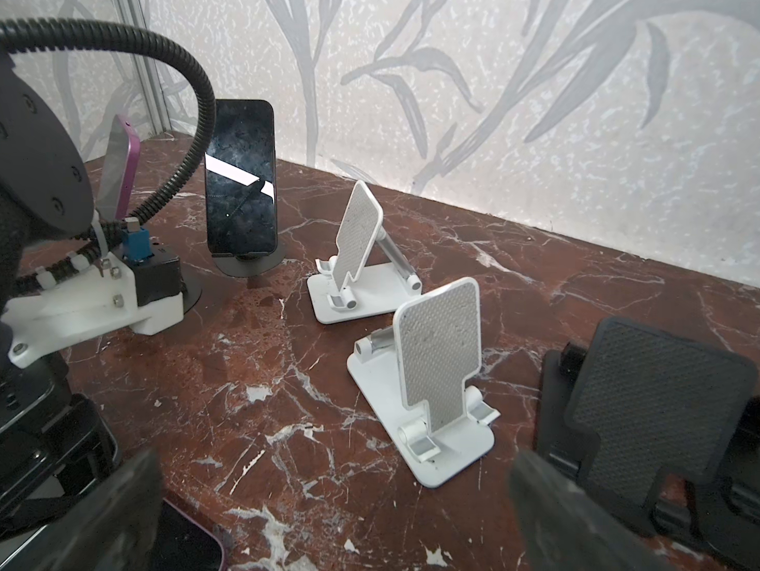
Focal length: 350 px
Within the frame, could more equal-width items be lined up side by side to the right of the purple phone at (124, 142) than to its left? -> yes
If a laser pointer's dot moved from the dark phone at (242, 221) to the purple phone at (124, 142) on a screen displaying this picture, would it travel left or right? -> left
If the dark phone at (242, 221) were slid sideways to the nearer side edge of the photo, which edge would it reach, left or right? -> left
